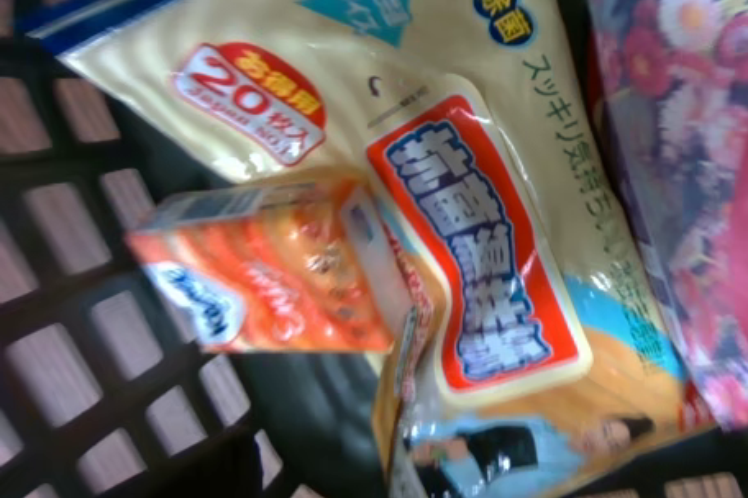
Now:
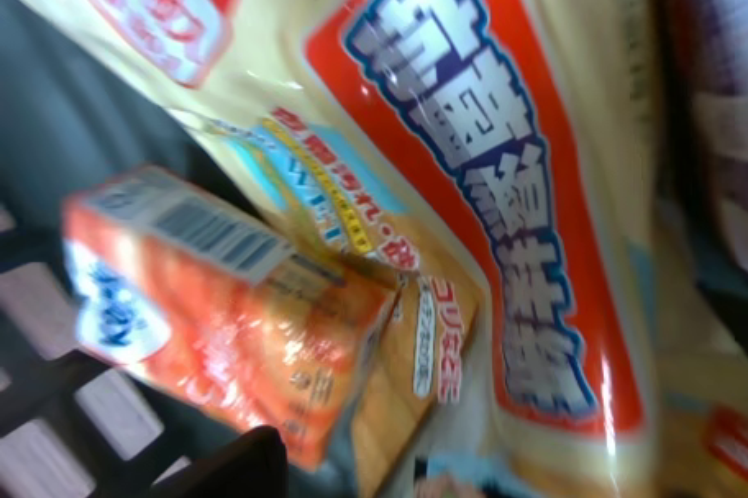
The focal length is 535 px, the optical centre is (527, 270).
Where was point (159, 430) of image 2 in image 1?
[248, 406]
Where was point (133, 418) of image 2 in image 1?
[231, 396]
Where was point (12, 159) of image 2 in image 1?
[171, 188]
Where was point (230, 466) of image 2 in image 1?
on the gripper
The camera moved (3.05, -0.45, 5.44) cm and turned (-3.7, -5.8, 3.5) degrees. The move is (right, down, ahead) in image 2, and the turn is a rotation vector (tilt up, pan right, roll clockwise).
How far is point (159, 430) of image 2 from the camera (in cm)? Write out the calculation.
In image 1: (248, 406)
Lens distortion: small
With the camera's turn undone = (248, 406) rotated by (3.7, 5.8, -3.5) degrees = (324, 379)
Disparity in x = 324 − 159 = 165 px
Pixels from centre = 324 − 527 = -203 px
Depth = (focal length × move right − pixels from centre × move ahead) ÷ disparity = (535 × 3.05 − (-203) × 5.44) ÷ 165 = (1631.75 − (-1104.32)) ÷ 165 = 2736.07 ÷ 165 = 16.6 cm
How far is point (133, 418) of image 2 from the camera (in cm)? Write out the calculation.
In image 1: (231, 396)
Lens distortion: small
With the camera's turn undone = (231, 396) rotated by (3.7, 5.8, -3.5) degrees = (308, 370)
Disparity in x = 308 − 133 = 175 px
Pixels from centre = 308 − 527 = -219 px
Depth = (focal length × move right − pixels from centre × move ahead) ÷ disparity = (535 × 3.05 − (-219) × 5.44) ÷ 175 = (1631.75 − (-1191.36)) ÷ 175 = 2823.11 ÷ 175 = 16.1 cm
